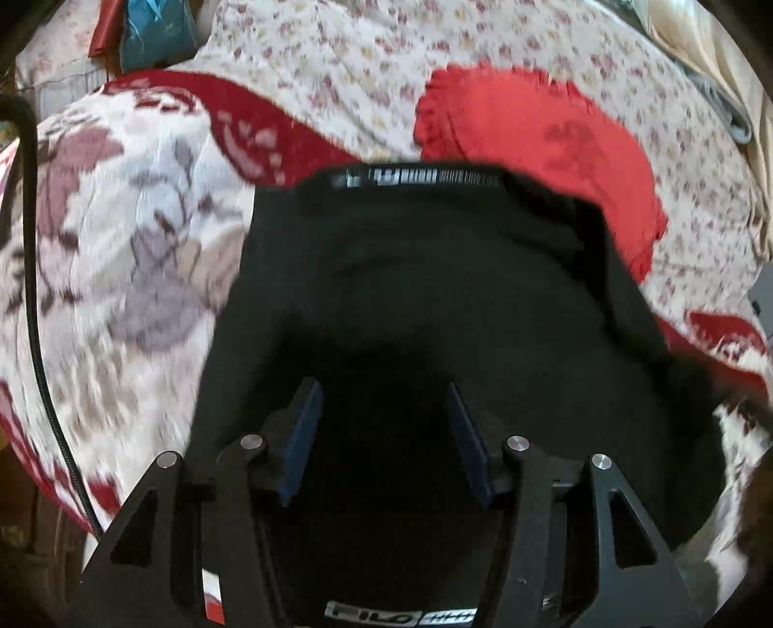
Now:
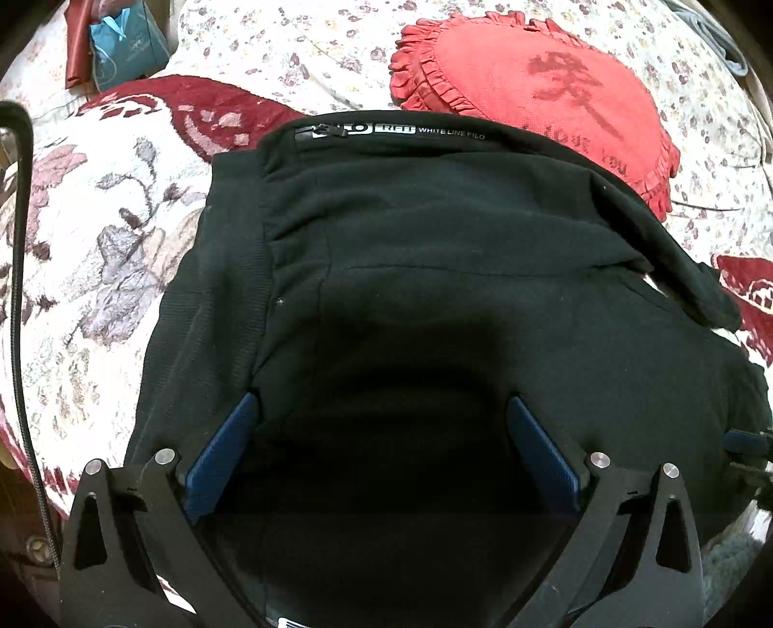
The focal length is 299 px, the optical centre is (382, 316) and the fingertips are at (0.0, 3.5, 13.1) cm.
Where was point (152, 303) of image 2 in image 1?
[199, 318]
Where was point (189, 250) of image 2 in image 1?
[237, 274]
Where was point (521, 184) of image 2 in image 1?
[521, 236]
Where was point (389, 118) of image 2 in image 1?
[414, 166]
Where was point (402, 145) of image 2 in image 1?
[423, 194]
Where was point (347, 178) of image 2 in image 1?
[376, 220]
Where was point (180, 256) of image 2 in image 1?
[228, 278]
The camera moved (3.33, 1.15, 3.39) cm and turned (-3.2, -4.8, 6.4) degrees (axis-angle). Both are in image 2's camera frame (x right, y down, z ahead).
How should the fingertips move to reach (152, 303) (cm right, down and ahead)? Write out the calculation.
Same point in image 1: (199, 318)
Lens distortion: too large to triangulate
Depth by eye ≈ 13.6 cm
Right of the camera ≈ -13.4 cm
Down from the camera ≈ -0.7 cm
Offset = (right, down, depth) - fingertips = (-13.4, -0.7, 13.6) - (0.0, 3.5, 13.1) = (-13.4, -4.2, 0.5) cm
Between the fingers? no
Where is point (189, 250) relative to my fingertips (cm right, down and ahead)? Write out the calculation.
Same point in image 1: (237, 274)
Lens distortion: too large to triangulate
Depth by eye ≈ 14.2 cm
Right of the camera ≈ -11.1 cm
Down from the camera ≈ -3.7 cm
Offset = (right, down, depth) - fingertips = (-11.1, -3.7, 14.2) - (0.0, 3.5, 13.1) = (-11.1, -7.2, 1.1) cm
Between the fingers? no
